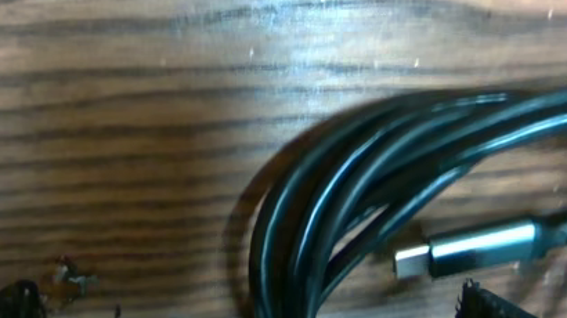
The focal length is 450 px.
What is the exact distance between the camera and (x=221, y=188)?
100mm

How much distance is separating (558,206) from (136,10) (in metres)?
0.110

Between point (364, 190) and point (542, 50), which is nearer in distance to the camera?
point (364, 190)

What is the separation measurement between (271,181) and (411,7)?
50mm

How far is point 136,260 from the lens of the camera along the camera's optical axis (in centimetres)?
9.9

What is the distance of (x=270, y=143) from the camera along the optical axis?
100mm

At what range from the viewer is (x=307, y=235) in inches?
3.50

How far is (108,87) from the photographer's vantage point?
92mm

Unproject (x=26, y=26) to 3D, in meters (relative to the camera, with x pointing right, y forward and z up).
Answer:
(-0.053, 0.088, 0.027)

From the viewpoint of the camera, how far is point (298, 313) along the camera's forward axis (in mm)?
91

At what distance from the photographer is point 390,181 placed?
0.092 meters

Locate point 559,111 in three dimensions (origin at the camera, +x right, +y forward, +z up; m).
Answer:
(0.051, 0.085, 0.009)

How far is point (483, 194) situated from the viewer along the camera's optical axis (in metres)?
0.111

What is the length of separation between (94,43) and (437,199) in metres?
0.085

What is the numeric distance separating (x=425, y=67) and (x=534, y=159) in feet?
0.120

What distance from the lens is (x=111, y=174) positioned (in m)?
0.095

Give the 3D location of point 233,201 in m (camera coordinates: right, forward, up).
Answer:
(-0.011, 0.101, -0.009)
